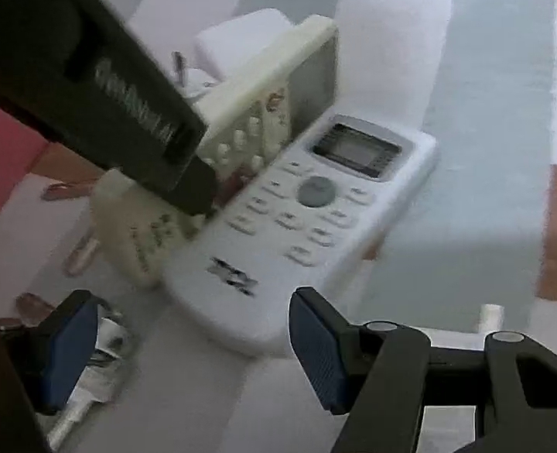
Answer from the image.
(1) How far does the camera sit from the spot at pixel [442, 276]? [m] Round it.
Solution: 0.22 metres
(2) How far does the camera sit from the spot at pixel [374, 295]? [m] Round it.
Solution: 0.22 metres
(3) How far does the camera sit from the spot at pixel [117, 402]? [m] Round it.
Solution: 0.20 metres
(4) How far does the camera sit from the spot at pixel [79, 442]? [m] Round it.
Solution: 0.19 metres
